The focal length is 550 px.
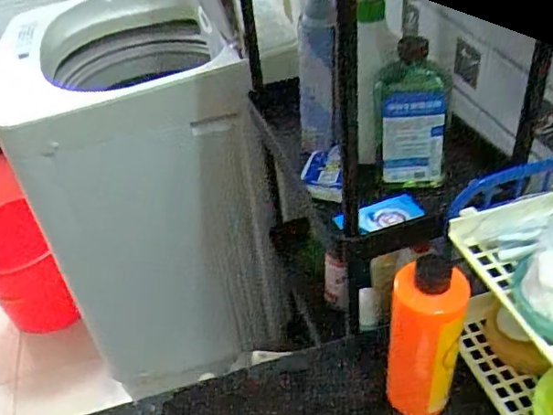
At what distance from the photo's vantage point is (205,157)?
91.5 cm

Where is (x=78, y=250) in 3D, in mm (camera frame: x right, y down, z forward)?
(-394, 84, 1092)

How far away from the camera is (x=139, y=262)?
1.12m

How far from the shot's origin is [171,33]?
1019mm

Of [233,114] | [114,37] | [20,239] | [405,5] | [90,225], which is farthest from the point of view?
[20,239]

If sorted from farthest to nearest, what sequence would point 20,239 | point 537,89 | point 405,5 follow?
1. point 20,239
2. point 405,5
3. point 537,89

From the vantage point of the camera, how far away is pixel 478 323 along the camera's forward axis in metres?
0.56

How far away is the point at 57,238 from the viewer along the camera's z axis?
3.518 feet

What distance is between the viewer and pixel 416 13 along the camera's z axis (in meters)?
0.68

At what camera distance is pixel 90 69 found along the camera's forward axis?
42.49 inches

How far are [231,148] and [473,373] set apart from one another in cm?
50.0

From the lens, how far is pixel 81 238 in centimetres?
107.3

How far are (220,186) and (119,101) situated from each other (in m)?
0.24

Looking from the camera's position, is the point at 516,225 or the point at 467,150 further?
the point at 467,150

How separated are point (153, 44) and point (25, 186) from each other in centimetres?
34.9

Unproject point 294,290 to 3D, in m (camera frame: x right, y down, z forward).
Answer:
(0.033, 0.148, 0.982)

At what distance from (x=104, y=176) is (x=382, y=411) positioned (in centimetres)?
63.4

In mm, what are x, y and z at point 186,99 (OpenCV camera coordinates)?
(-129, -154, 780)

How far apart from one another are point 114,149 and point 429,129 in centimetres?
53.9

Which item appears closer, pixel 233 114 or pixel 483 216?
pixel 483 216

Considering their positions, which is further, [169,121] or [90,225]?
[90,225]

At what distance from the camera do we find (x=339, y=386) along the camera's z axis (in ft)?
1.82

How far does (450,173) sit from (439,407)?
0.24 meters
